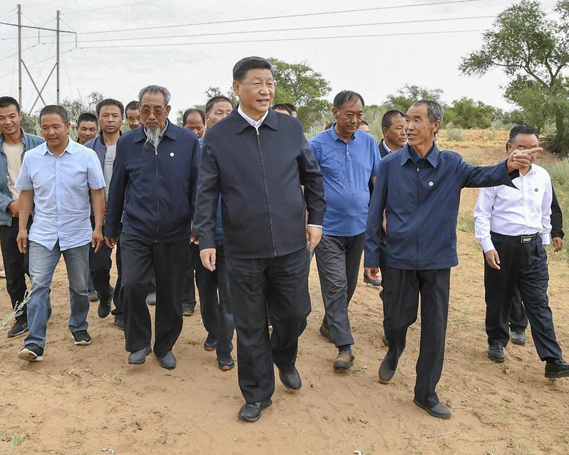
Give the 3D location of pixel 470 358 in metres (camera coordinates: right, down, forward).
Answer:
(1.83, 1.29, 5.95)

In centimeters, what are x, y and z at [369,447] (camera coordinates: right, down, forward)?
(59, 154, 423)

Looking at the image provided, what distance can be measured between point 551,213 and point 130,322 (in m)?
4.31

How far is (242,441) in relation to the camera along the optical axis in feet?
13.9

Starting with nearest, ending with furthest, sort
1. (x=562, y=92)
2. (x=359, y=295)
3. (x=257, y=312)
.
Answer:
(x=257, y=312)
(x=359, y=295)
(x=562, y=92)

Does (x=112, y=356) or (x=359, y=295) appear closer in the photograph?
(x=112, y=356)

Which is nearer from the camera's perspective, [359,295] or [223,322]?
[223,322]

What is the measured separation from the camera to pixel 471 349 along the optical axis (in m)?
6.22

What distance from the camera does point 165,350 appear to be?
17.6 ft

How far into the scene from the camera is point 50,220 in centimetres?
536

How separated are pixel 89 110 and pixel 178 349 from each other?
896 inches

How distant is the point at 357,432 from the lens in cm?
442

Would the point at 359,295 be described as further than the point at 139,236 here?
Yes

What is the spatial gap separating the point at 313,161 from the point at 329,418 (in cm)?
195

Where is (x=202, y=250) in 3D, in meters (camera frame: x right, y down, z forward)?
(-0.57, 0.17, 4.25)

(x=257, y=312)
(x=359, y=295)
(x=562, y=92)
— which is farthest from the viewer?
(x=562, y=92)

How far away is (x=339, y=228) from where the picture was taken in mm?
5622

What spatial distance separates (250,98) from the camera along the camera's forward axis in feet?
13.9

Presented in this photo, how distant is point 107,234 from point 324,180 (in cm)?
205

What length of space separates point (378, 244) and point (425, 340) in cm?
82

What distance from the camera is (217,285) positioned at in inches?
216

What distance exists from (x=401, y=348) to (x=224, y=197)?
2000 mm

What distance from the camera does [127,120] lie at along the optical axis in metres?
7.33
